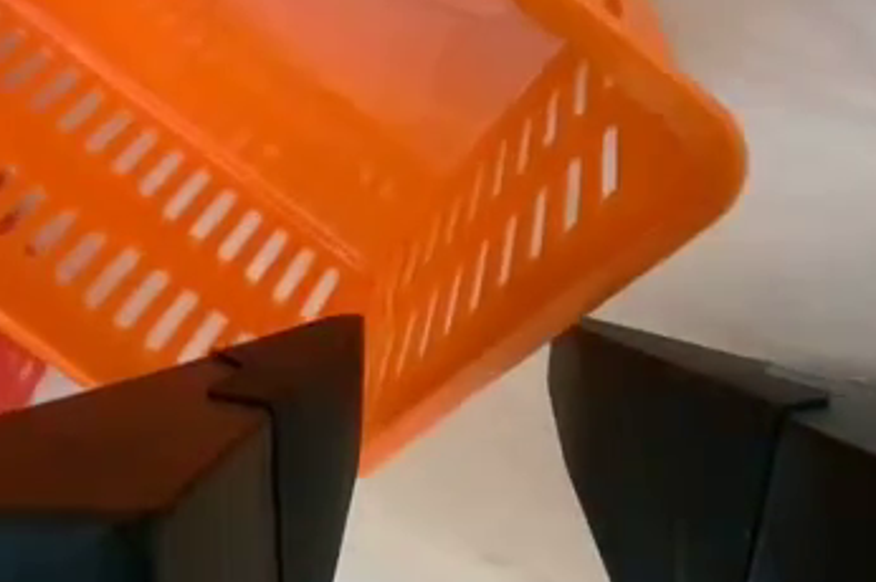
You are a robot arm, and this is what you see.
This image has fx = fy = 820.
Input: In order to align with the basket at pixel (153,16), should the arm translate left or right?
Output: left
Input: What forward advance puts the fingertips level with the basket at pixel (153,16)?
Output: 3.2 inches
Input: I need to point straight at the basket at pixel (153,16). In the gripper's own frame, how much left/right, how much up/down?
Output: 2.4 inches to the left and 1.4 inches up
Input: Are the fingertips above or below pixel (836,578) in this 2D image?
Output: above
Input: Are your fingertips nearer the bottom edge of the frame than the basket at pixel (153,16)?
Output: yes
